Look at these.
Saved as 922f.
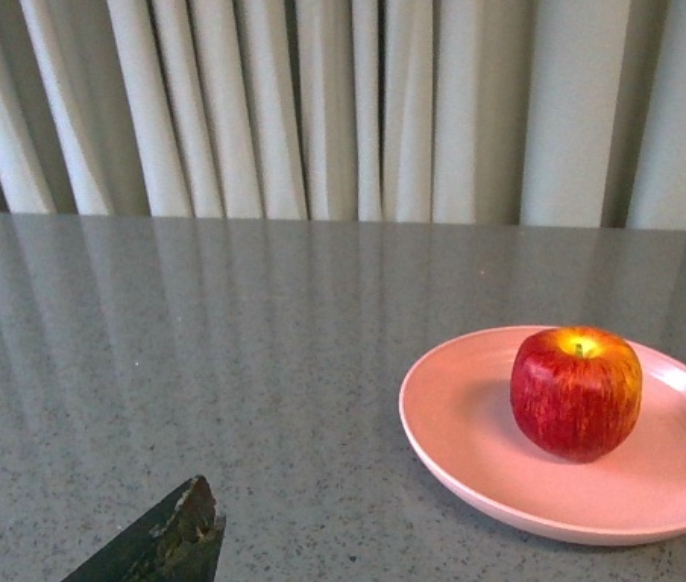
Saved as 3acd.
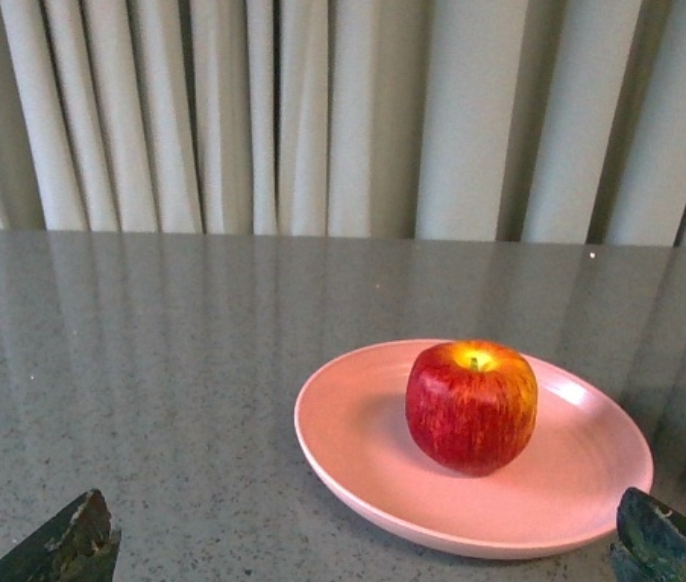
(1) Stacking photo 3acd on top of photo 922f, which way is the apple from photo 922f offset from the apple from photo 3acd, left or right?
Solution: right
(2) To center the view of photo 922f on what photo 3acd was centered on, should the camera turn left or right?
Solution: right
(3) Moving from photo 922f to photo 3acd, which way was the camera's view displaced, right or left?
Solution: right
